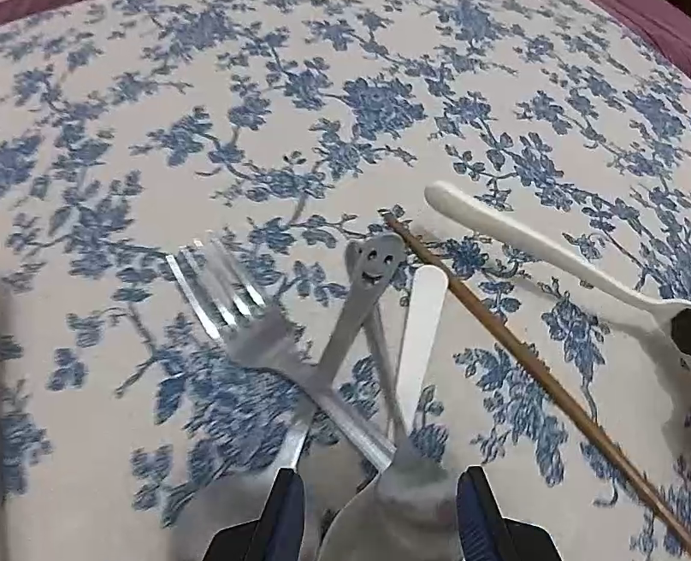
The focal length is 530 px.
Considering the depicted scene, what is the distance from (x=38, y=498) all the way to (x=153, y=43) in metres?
0.332

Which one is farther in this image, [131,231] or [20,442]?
[131,231]

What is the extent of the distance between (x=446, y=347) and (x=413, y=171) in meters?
0.106

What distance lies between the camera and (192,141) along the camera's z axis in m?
0.273

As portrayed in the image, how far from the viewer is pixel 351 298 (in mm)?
211

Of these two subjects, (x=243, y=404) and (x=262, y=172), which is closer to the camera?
(x=243, y=404)

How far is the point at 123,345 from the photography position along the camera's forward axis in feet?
0.623

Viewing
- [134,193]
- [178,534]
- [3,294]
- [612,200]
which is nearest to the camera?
[178,534]

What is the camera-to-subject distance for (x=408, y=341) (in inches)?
7.84

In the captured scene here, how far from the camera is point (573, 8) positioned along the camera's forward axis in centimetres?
49.9

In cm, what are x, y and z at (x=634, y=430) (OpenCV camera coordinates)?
(11.5, 5.7, 17.9)

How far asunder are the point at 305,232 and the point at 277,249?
1.6 centimetres

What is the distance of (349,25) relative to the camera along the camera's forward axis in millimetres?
386

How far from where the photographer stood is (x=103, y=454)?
0.161 metres

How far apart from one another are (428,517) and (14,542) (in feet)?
0.457

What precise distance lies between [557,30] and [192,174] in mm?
383

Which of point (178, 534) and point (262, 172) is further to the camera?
point (262, 172)

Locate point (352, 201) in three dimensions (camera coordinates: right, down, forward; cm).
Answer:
(0.3, -3.8, 24.8)

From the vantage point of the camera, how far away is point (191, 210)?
0.238m

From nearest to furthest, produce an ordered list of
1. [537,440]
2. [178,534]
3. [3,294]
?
[178,534], [537,440], [3,294]

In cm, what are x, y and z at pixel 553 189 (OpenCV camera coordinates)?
(11.2, -5.2, 26.9)

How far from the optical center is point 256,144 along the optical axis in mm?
273

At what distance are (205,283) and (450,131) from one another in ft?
0.553
